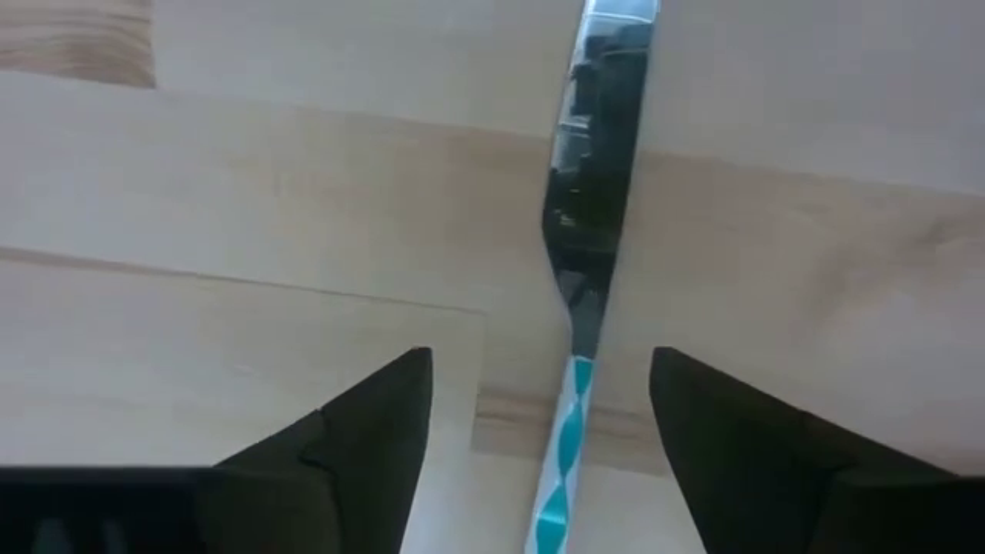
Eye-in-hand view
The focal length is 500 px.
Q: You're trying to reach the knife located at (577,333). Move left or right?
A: right
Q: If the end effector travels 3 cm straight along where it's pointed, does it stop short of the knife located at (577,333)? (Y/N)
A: N
